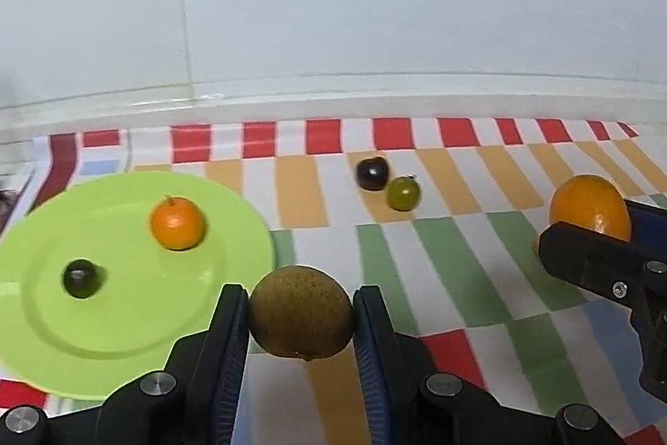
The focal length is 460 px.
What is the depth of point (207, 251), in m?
0.33
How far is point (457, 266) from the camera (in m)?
0.33
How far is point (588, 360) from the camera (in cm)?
24.7
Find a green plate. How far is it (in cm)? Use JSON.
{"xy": [37, 318], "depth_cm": 27.0}
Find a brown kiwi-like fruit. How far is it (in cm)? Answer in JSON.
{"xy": [302, 310], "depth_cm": 10.7}
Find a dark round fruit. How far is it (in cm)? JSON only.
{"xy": [80, 277], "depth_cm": 28.3}
